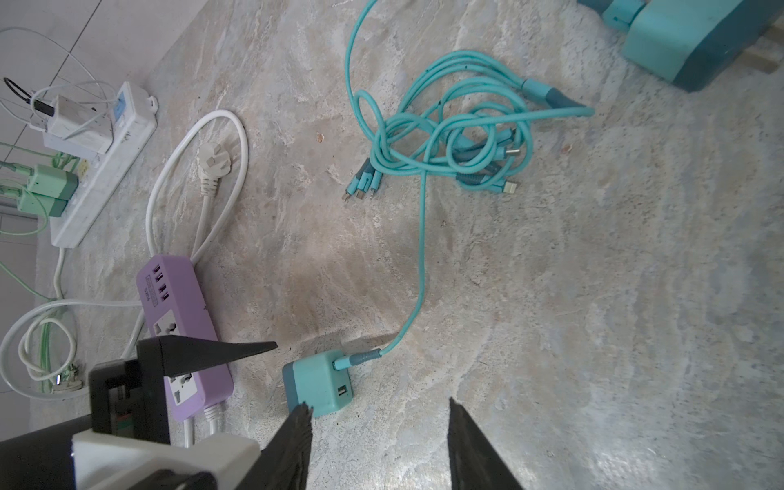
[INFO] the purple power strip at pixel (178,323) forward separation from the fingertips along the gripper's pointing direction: 0.160 m
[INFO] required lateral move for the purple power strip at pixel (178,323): Left
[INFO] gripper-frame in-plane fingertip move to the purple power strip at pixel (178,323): Left by 0.195 m, then down by 0.085 m
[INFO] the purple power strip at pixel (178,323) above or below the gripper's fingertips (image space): Above
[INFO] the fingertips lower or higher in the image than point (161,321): Lower
